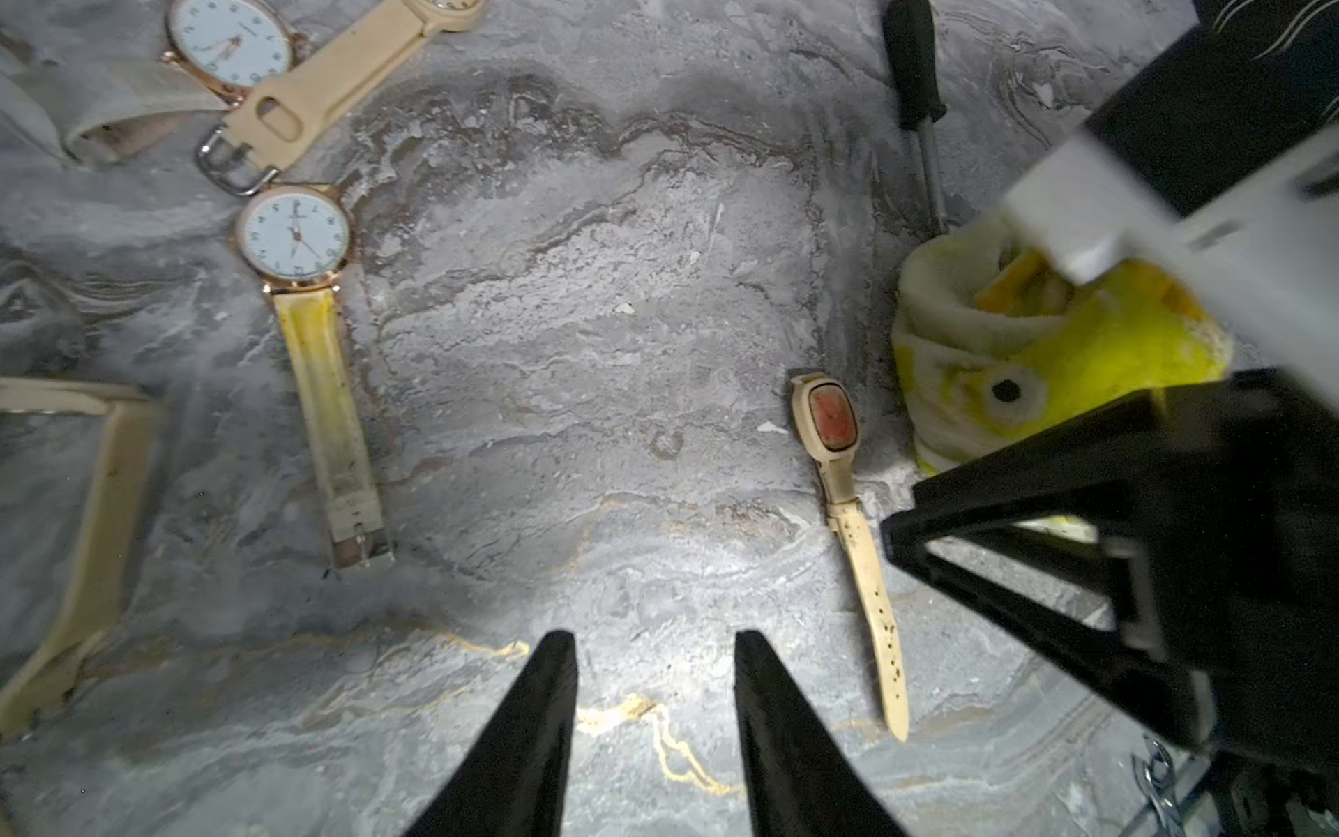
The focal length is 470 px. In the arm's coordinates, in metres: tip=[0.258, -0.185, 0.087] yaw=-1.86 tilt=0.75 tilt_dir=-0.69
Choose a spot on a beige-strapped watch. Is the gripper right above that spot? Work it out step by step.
Beige-strapped watch: at (820, 402)
Going straight down, the gripper lands at: (583, 592)
Gap right in the image ≈ 0.101 m
Gap up in the image ≈ 0.071 m
Image right, in the arm's axes = (cos(yaw), sin(yaw)) = (cos(-1.86), sin(-1.86)) = (-0.285, -0.958)
Image up, in the arm's axes = (-sin(yaw), cos(yaw)) = (0.958, -0.285)
Move = gap right · image right + gap up · image up = 0.101 · (-0.285, -0.958) + 0.071 · (0.958, -0.285) = (0.039, -0.117) m
Target = tip + move = (0.258, -0.185) + (0.039, -0.117) = (0.297, -0.302) m
Distance to move = √(0.039² + (-0.117)²) = 0.123 m
Lined up (within 0.02 m)? 0.123 ≥ 0.02, so no
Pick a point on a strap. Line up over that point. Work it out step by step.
Strap: at (346, 486)
Going straight down, the gripper lands at: (583, 592)
Gap right in the image ≈ -0.075 m
Gap up in the image ≈ 0.034 m
Image right, in the arm's axes = (cos(yaw), sin(yaw)) = (cos(-1.86), sin(-1.86)) = (-0.285, -0.958)
Image up, in the arm's axes = (-sin(yaw), cos(yaw)) = (0.958, -0.285)
Move = gap right · image right + gap up · image up = -0.075 · (-0.285, -0.958) + 0.034 · (0.958, -0.285) = (0.054, 0.062) m
Target = tip + move = (0.258, -0.185) + (0.054, 0.062) = (0.312, -0.123) m
Distance to move = √(0.054² + 0.062²) = 0.082 m
Lined up to begin with (within 0.02 m)? 0.082 ≥ 0.02, so no
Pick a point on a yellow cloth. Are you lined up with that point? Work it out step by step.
Yellow cloth: at (997, 376)
Going straight down, the gripper lands at: (583, 592)
Gap right in the image ≈ 0.163 m
Gap up in the image ≈ 0.078 m
Image right, in the arm's axes = (cos(yaw), sin(yaw)) = (cos(-1.86), sin(-1.86)) = (-0.285, -0.958)
Image up, in the arm's axes = (-sin(yaw), cos(yaw)) = (0.958, -0.285)
Move = gap right · image right + gap up · image up = 0.163 · (-0.285, -0.958) + 0.078 · (0.958, -0.285) = (0.028, -0.178) m
Target = tip + move = (0.258, -0.185) + (0.028, -0.178) = (0.286, -0.363) m
Distance to move = √(0.028² + (-0.178)²) = 0.180 m
Lined up (within 0.02 m)? 0.180 ≥ 0.02, so no
